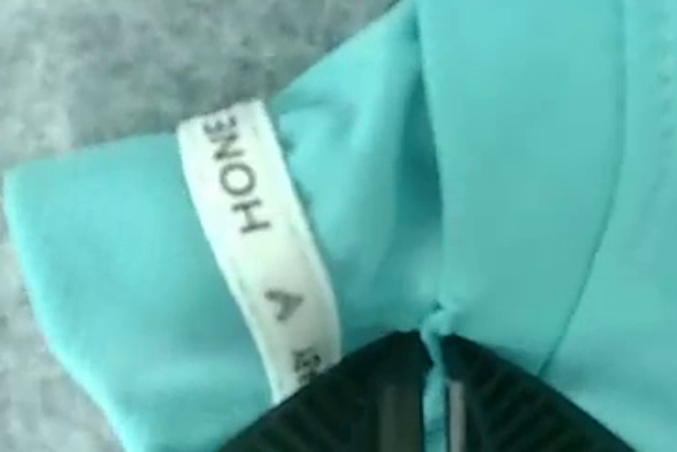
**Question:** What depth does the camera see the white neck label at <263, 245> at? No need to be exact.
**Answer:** Depth: 10 cm.

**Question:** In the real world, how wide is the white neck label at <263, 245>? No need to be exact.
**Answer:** About 1 cm, judging by the image.

